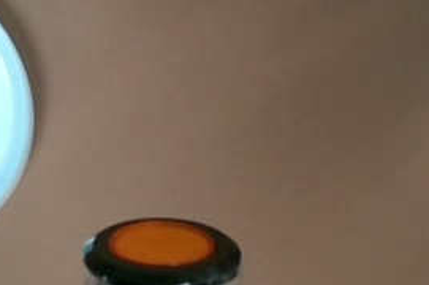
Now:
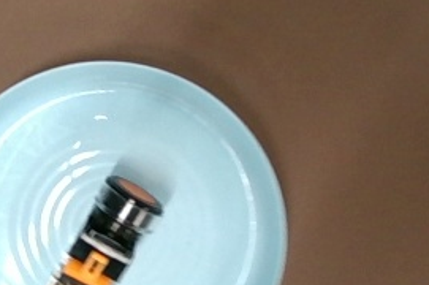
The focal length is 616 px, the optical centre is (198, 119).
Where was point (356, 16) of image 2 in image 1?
out of view
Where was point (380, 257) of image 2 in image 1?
[116, 180]
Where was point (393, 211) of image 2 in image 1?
[137, 145]
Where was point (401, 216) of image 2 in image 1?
[143, 151]
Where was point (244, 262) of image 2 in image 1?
out of view
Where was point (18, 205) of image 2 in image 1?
out of view
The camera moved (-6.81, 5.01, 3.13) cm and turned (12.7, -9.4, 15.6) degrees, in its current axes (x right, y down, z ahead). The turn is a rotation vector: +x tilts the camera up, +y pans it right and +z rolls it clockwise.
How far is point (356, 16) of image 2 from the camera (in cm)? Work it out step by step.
In image 1: out of view, so can't triangulate
Depth ≈ 33.1 cm
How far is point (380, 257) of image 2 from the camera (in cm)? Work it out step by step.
In image 1: (116, 180)
Lens distortion: small
With the camera's turn undone = (116, 180) rotated by (-12.7, 9.4, -15.6) degrees = (255, 328)
Shift in x = 255 - 380 = -125 px
Pixels from centre = 255 - 198 = 57 px
Depth = (focal length × move right - pixels from centre × move ahead) / shift = (616 × (-6.81) - 57 × 3.13) / (-125) = (-4194.96 - 178.41) / (-125) = -4373.37 / (-125) = 35.0 cm
